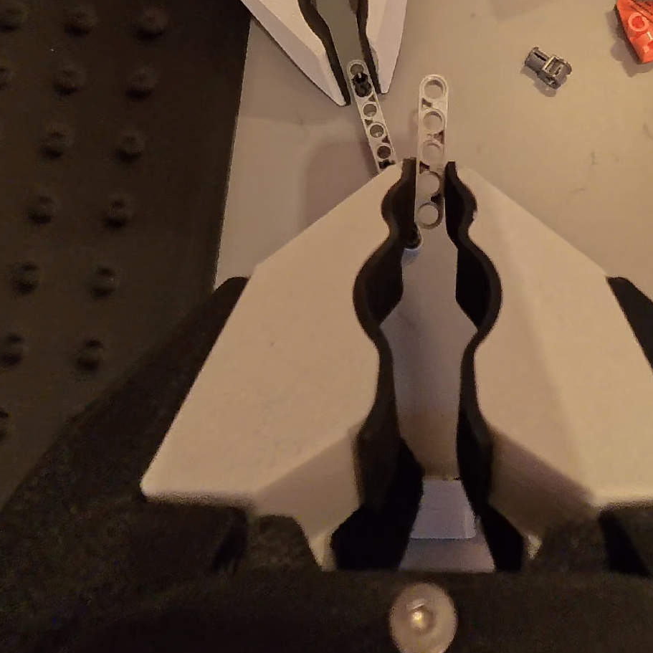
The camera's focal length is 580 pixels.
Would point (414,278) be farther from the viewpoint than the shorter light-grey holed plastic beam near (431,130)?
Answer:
Yes.
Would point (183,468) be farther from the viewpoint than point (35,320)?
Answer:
No.
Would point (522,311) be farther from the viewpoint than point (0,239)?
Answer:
No.
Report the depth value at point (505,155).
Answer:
19 cm.
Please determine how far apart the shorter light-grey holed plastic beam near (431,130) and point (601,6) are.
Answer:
10 cm.
